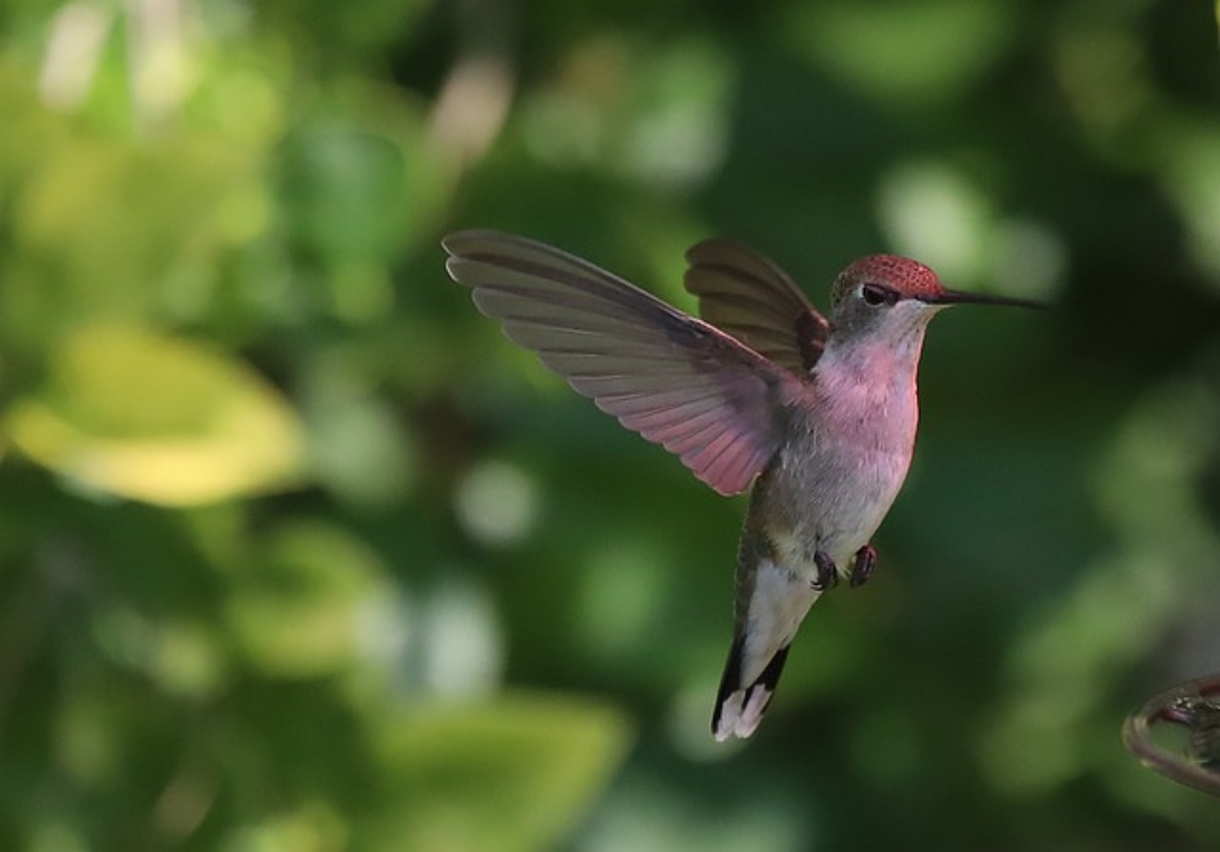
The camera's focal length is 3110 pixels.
**Question:** Which of these is closer to the viewer: the hummingbird @ column 740, row 403 or the spot at pixel column 328, row 607? Tell me briefly.
**Answer:** The hummingbird @ column 740, row 403.

**Question:** Which of these is closer to the viewer: the spot at pixel column 601, row 378 or the spot at pixel column 71, row 410? Tell me briefly.
**Answer:** The spot at pixel column 601, row 378.

**Question:** 0.91 metres — is the spot at pixel column 155, row 546 closer than that to the camera? (Y/N)
**Answer:** Y

